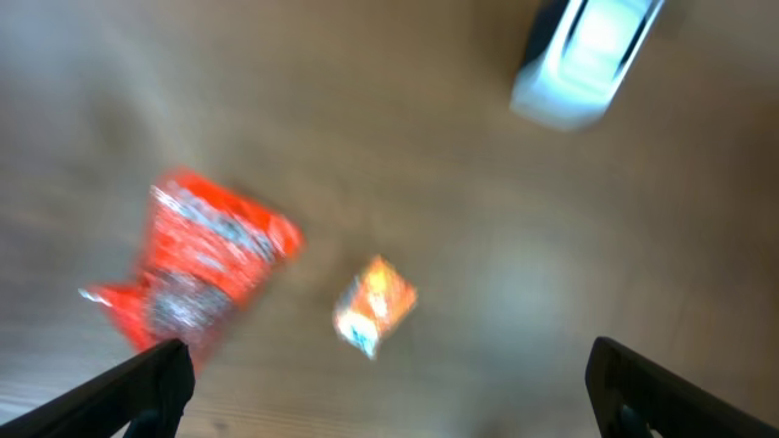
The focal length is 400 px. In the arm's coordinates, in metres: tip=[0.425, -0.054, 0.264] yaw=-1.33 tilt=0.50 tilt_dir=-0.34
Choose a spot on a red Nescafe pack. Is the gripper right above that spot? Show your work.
Red Nescafe pack: at (220, 241)
Spot straight below the gripper: (300, 244)
Gap right in the image ~ -0.062 m
Gap up in the image ~ 0.007 m
Image right, in the arm's axes = (cos(yaw), sin(yaw)) = (cos(-1.33), sin(-1.33)) = (0.238, -0.971)
Image up, in the arm's axes = (-sin(yaw), cos(yaw)) = (0.971, 0.238)
Move = gap right * image right + gap up * image up = -0.062 * (0.238, -0.971) + 0.007 * (0.971, 0.238) = (-0.008, 0.062) m
New position = tip + move = (0.425, -0.054) + (-0.008, 0.062) = (0.417, 0.008) m
Distance to move = sqrt((-0.008)**2 + 0.062**2) = 0.063 m
Lined up (within 0.02 m)? 0.063 >= 0.02, so no
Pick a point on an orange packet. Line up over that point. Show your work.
Orange packet: at (377, 302)
Spot straight below the gripper: (300, 244)
Gap right in the image ~ 0.065 m
Gap up in the image ~ -0.049 m
Image right, in the arm's axes = (cos(yaw), sin(yaw)) = (cos(-1.33), sin(-1.33)) = (0.238, -0.971)
Image up, in the arm's axes = (-sin(yaw), cos(yaw)) = (0.971, 0.238)
Move = gap right * image right + gap up * image up = 0.065 * (0.238, -0.971) + (-0.049) * (0.971, 0.238) = (-0.032, -0.075) m
New position = tip + move = (0.425, -0.054) + (-0.032, -0.075) = (0.393, -0.129) m
Distance to move = sqrt((-0.032)**2 + (-0.075)**2) = 0.082 m
Lined up to begin with (within 0.02 m)? 0.082 >= 0.02, so no
